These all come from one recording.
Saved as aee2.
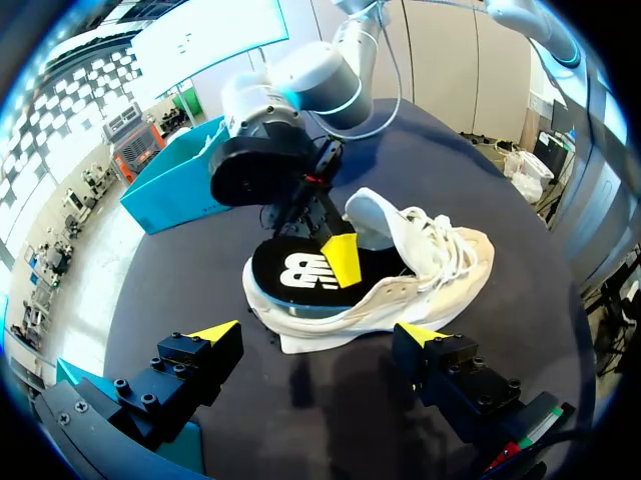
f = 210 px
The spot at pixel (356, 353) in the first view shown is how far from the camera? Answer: 21.2 cm
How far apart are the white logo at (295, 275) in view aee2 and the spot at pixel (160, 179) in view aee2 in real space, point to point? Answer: 39.1 cm
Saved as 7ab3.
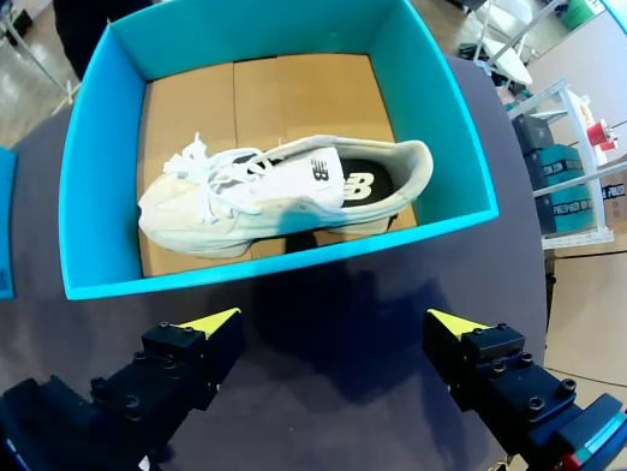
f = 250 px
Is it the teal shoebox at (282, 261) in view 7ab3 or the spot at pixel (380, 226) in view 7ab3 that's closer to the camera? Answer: the teal shoebox at (282, 261) in view 7ab3
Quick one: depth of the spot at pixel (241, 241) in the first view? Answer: 35.7 cm
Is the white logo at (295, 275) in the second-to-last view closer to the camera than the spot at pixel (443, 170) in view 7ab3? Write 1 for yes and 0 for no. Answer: 1
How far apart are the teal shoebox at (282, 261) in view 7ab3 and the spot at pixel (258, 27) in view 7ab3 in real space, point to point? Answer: 29.5 cm
